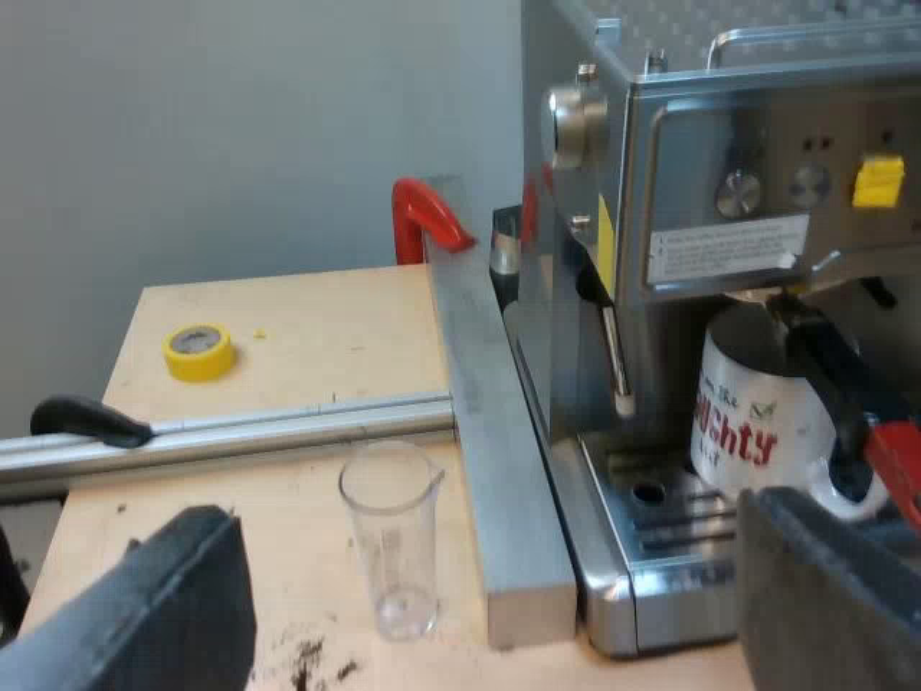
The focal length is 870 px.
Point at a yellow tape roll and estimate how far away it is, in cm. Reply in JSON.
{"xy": [199, 353], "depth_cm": 72.4}
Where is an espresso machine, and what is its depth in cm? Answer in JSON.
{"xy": [724, 150], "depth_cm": 35.2}
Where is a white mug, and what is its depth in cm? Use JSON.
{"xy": [763, 432], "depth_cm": 48.5}
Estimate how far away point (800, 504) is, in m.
0.108
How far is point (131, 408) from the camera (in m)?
0.702
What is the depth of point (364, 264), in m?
0.986
